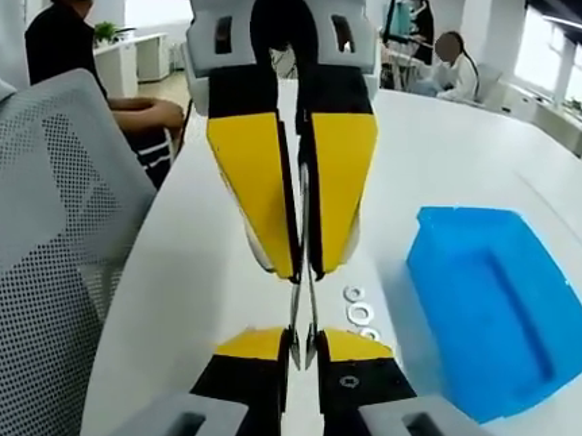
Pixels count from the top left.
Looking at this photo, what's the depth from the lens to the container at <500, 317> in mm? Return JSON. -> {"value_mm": 183}
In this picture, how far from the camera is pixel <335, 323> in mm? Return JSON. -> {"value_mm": 188}
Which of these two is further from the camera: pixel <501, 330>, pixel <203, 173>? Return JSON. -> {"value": "pixel <203, 173>"}
